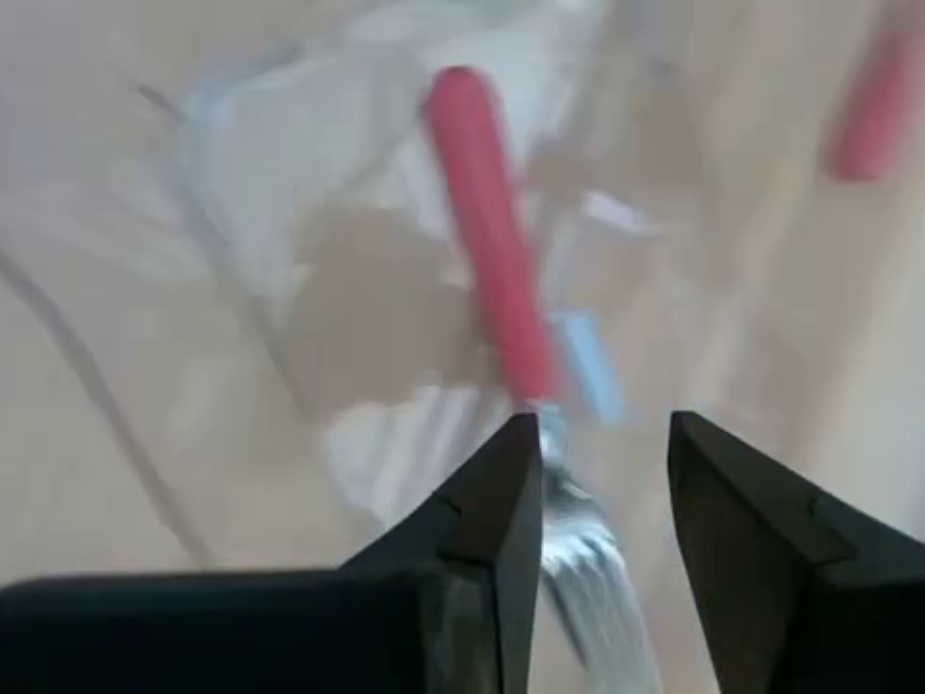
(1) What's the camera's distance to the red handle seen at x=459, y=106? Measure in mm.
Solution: I'd say 178 mm.
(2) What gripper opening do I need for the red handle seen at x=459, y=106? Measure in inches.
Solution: Somewhere near 0.7 in.
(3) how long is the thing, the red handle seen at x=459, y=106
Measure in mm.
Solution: About 99 mm.
